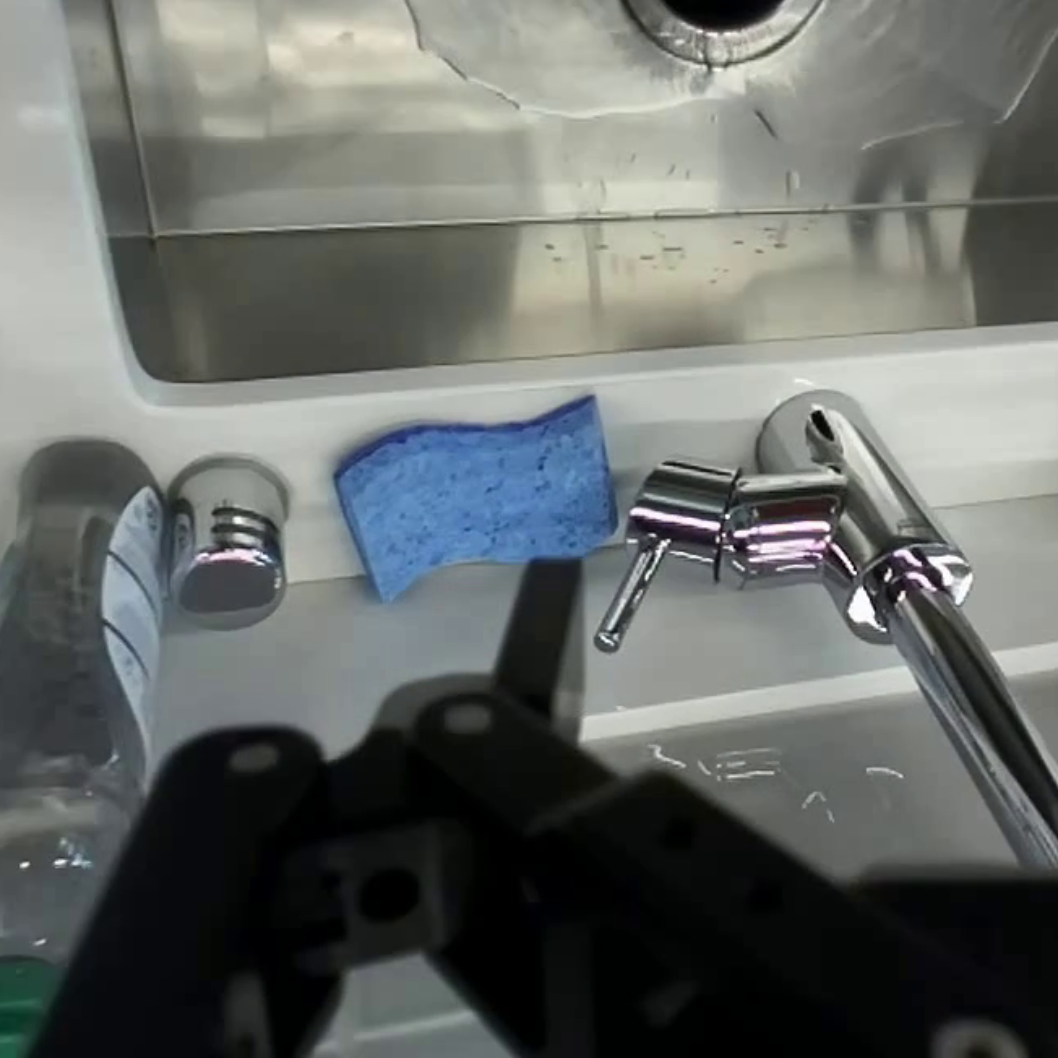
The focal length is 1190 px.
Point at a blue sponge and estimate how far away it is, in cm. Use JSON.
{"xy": [460, 492], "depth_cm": 48.4}
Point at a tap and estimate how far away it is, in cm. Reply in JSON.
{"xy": [820, 520], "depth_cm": 46.8}
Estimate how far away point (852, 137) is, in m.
0.66
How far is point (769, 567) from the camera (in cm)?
47.1
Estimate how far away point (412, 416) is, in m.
0.48
